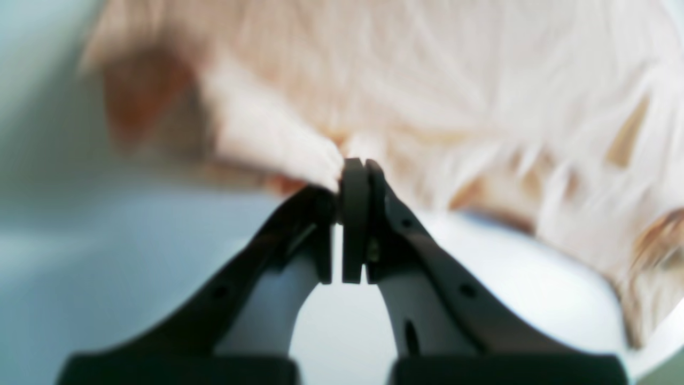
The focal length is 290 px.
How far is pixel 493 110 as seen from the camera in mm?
223

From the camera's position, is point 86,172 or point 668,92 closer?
point 86,172

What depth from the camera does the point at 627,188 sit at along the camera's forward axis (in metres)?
0.271

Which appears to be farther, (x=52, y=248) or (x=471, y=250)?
(x=471, y=250)

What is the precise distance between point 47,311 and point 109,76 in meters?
0.106

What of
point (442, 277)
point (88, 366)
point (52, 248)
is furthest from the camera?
point (52, 248)

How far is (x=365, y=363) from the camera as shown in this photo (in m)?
0.169

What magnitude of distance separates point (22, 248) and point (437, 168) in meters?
0.215

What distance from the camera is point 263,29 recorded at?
0.156 meters

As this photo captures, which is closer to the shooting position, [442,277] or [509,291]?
[442,277]

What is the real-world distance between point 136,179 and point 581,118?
1.116 feet

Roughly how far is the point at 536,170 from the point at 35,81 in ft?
1.010

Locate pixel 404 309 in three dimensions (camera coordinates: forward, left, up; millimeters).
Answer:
(83, -16, -33)

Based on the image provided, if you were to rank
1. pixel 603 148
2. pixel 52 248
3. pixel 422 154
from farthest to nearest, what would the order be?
1. pixel 603 148
2. pixel 422 154
3. pixel 52 248

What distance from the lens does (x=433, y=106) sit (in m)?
0.201

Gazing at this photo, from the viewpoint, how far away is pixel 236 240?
15.2 cm

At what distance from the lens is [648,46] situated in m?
0.310

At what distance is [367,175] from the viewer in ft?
0.336

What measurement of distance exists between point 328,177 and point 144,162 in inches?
3.84

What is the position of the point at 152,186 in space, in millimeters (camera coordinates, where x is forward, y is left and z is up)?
(141, 95, 4)

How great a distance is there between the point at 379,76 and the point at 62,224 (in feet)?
0.596

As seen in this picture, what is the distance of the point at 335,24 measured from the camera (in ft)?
0.573

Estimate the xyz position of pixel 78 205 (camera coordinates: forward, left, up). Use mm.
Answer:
(130, 122, -4)
